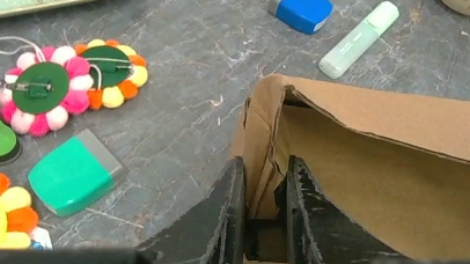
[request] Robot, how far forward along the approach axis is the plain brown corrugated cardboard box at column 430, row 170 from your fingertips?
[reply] 1.2 centimetres
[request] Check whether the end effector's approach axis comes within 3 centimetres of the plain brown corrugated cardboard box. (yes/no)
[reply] No
